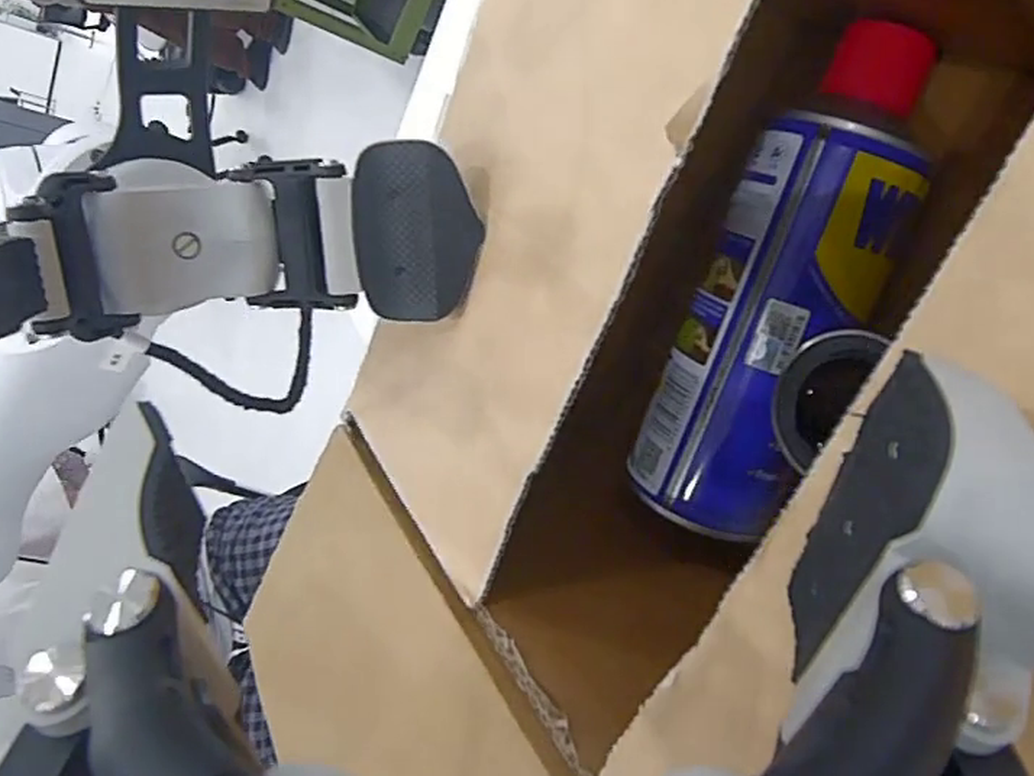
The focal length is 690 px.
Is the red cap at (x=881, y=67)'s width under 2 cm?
No
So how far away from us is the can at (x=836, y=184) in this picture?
22.3 cm
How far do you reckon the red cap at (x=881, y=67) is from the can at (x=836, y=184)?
4.6 cm
